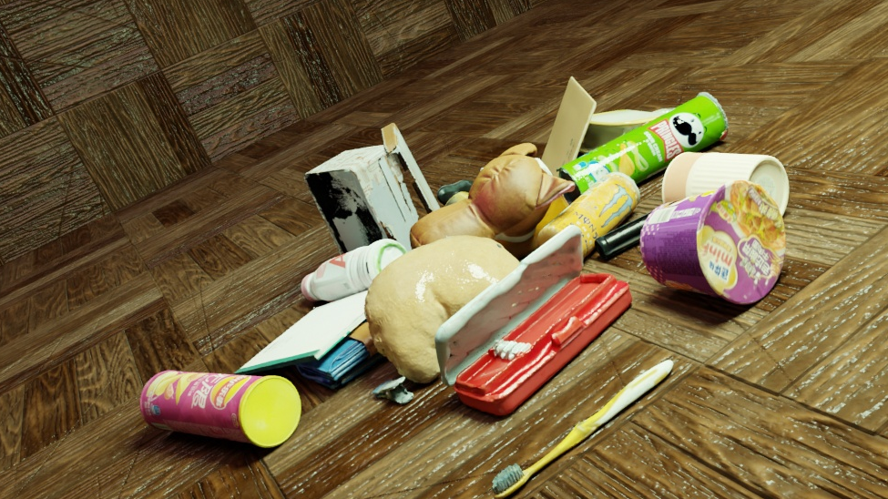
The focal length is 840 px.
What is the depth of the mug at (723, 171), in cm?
90.5
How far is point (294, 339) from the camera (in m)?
1.015
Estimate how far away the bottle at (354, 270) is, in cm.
111.6
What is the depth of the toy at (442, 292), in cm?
88.7
